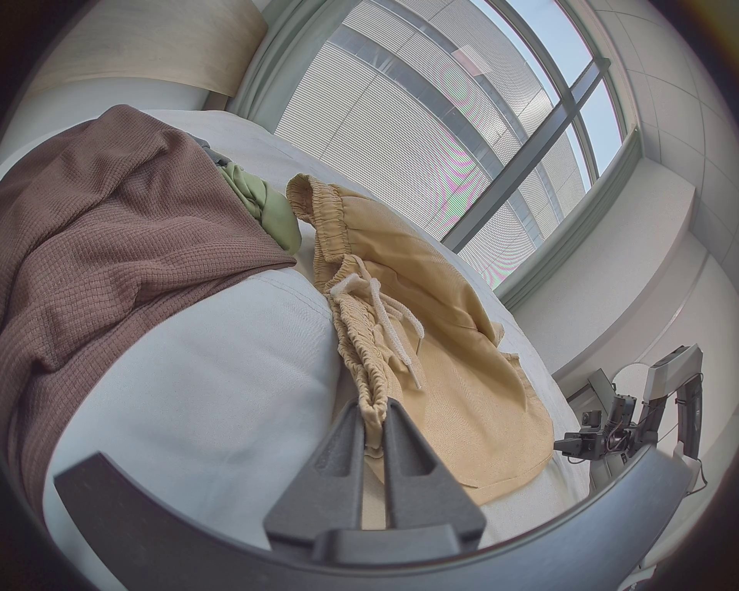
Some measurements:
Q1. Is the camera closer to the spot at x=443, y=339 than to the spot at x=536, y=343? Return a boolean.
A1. true

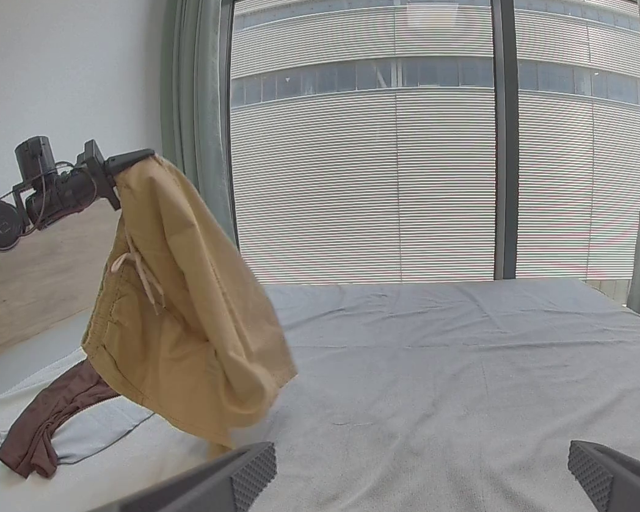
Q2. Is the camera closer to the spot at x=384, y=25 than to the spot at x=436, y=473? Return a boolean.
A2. false

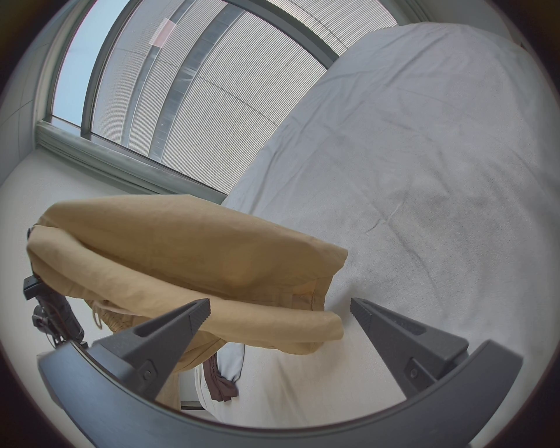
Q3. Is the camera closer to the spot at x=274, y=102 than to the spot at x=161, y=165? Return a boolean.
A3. true

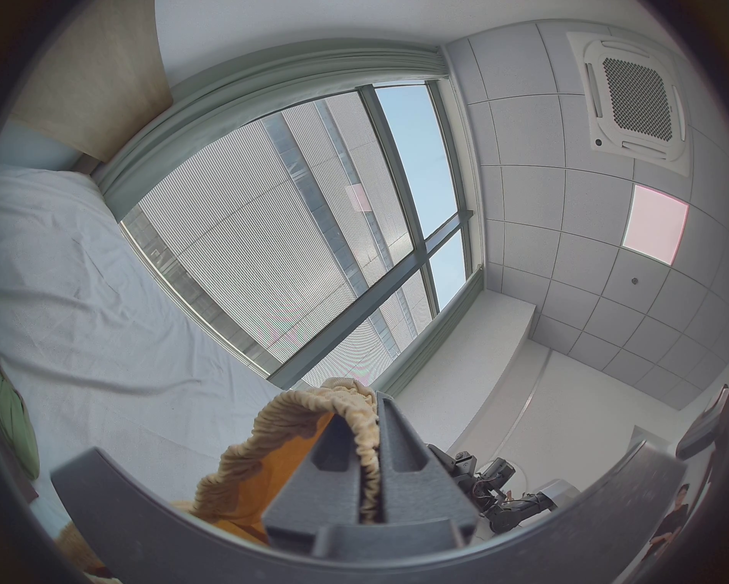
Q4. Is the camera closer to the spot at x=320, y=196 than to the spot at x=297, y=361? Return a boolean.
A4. true

